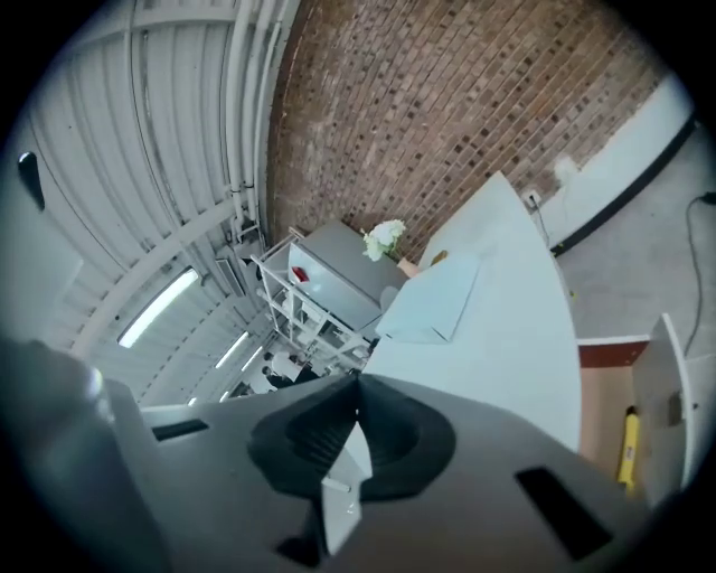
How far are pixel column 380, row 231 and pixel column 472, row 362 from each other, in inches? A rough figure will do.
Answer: 19 in
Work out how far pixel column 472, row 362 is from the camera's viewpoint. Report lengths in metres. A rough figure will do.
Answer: 0.23 m
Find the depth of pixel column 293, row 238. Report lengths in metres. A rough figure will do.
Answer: 1.96 m
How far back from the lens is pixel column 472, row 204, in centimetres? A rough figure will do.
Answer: 74 cm
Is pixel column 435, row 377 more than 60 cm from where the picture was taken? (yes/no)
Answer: No
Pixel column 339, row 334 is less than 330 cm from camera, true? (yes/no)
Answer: Yes
